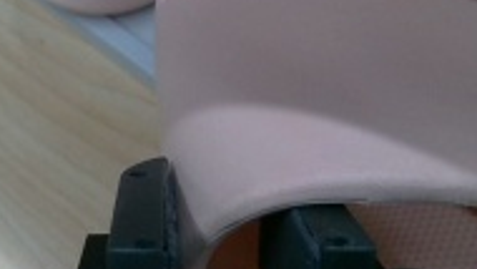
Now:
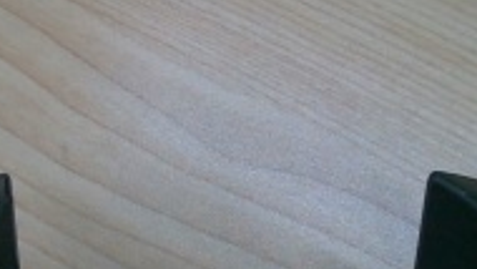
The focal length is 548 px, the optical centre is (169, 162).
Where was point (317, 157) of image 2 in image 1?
out of view
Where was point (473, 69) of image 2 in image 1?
out of view
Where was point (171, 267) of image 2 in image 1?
out of view
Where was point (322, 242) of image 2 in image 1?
out of view
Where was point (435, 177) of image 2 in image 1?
on the gripper
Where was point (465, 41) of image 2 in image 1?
out of view
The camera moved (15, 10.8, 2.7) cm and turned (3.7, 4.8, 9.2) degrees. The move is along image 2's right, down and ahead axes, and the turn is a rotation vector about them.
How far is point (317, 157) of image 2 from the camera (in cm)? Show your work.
Same point in image 1: out of view, so can't triangulate
Depth by eye ≈ 13.0 cm
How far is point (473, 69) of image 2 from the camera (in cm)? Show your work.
Same point in image 1: out of view, so can't triangulate
Depth by eye ≈ 13.7 cm
